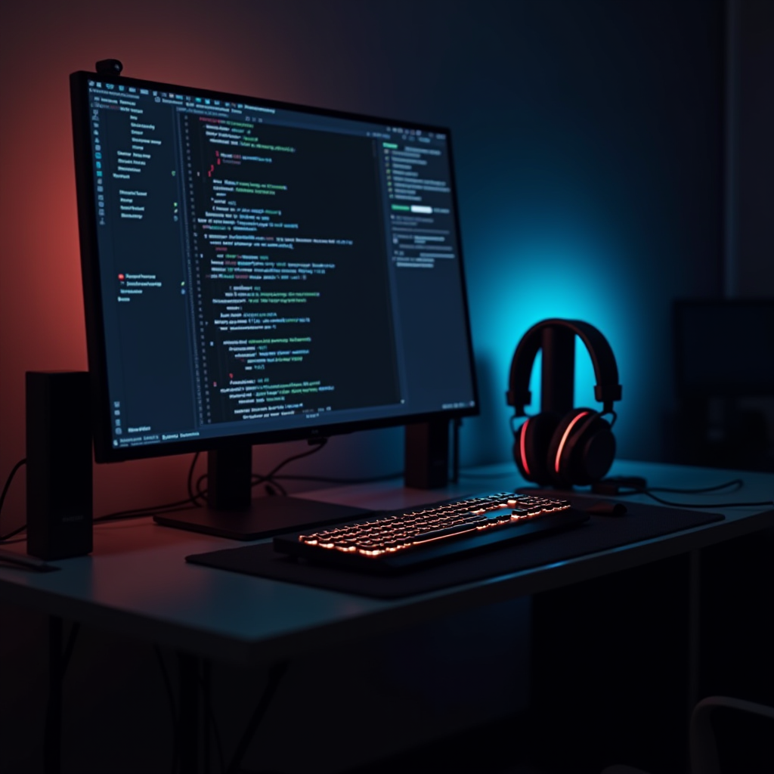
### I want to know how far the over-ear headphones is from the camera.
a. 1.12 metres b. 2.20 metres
b. 2.20 metres

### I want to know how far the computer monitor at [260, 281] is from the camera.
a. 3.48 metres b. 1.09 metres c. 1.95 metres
c. 1.95 metres

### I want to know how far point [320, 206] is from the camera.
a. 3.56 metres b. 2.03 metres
b. 2.03 metres

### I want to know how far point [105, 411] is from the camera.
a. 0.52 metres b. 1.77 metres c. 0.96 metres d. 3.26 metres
b. 1.77 metres

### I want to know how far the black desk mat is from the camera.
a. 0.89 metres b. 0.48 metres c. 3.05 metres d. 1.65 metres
d. 1.65 metres

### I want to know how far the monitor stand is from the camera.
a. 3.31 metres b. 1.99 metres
b. 1.99 metres

